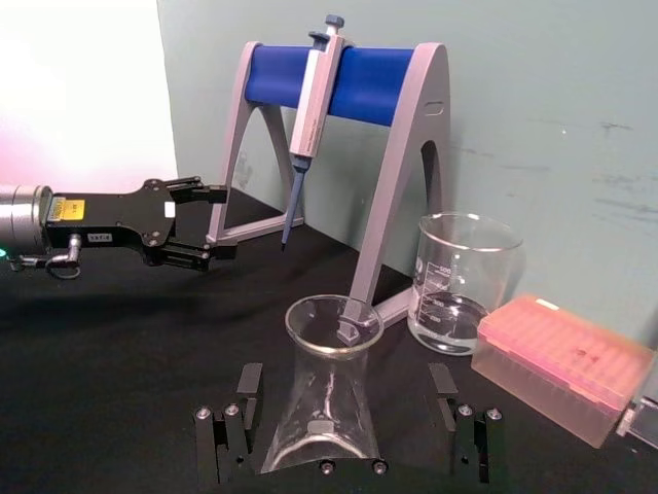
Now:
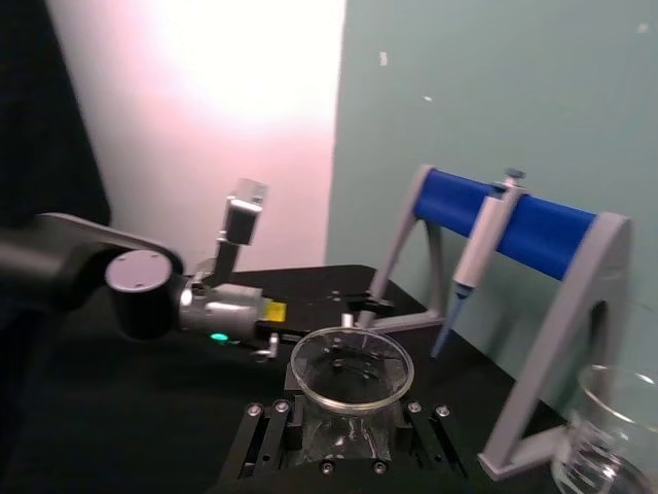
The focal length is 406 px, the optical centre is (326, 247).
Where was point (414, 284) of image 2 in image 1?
[270, 192]
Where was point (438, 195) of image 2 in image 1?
[266, 71]
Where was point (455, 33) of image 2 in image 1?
out of view
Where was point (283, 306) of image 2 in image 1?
[81, 202]
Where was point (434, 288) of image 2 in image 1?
[286, 186]
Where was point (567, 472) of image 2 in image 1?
[418, 319]
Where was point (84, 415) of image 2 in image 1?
out of view
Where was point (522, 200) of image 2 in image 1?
[346, 51]
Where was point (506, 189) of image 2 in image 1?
[328, 39]
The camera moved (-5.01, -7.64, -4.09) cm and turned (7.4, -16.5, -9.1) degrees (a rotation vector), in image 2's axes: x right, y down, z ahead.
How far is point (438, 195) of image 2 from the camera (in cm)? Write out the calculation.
Same point in image 1: (266, 71)
Lens distortion: small
Without the rotation = (266, 71) rotated by (-7.4, 16.5, 9.1) degrees = (407, 131)
Shift in y = 131 - 195 = -64 px
Pixels from centre = 131 - 247 = -116 px
Depth = (focal length · move down - pixels from centre · move ahead) / shift = (406 · (-7.64) - (-116) · (-4.09)) / (-64) = (-3101.84 - 474.44) / (-64) = -3576.28 / (-64) = 55.9 cm
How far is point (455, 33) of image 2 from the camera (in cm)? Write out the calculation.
Same point in image 1: out of view, so can't triangulate
Depth ≈ 65.2 cm
